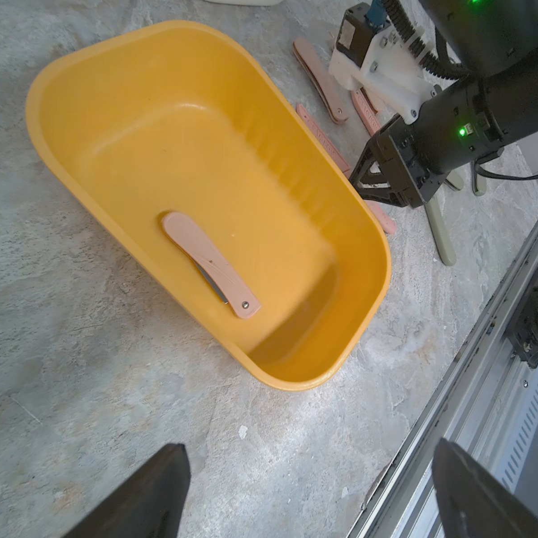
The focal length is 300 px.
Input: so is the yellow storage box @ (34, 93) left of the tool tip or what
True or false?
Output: true
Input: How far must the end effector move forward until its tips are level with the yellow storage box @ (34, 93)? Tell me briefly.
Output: The yellow storage box @ (34, 93): 12.3 centimeters.
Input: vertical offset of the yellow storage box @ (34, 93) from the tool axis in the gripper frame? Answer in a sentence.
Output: Go 10.0 centimeters up.
